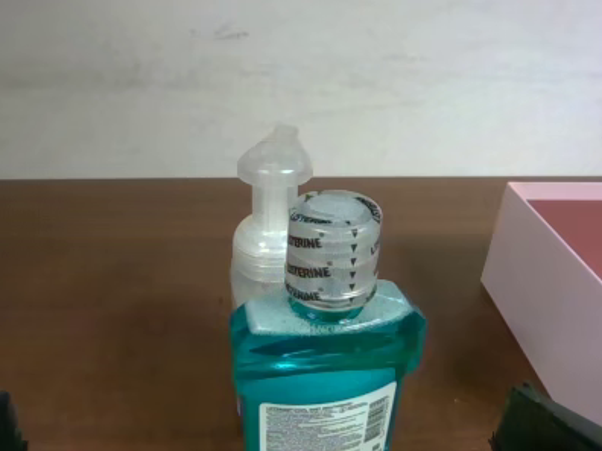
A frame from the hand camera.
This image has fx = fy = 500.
Please identify which of the spot at [265, 309] and the spot at [85, 34] is nearest the camera.
The spot at [265, 309].
Please tell me the depth of the spot at [210, 119] as seen from the camera. Report lengths in centimeters.
Approximately 58.7 centimeters.
Give the 3D distance separating the spot at [265, 309] and the spot at [306, 328]. Report lengths in centimeters.
Approximately 1.8 centimeters.
depth from camera for the spot at [66, 313]
Report lengths in centimeters.
Approximately 37.5 centimeters.
Depth estimate for the spot at [306, 328], please. Report lengths in centimeters.
Approximately 17.5 centimeters.
Could you check which is nearer to the camera, the spot at [178, 148] or the spot at [523, 327]?
The spot at [523, 327].
distance the spot at [178, 148] and the spot at [523, 327]
Report lengths in centimeters.
Approximately 42.6 centimeters.
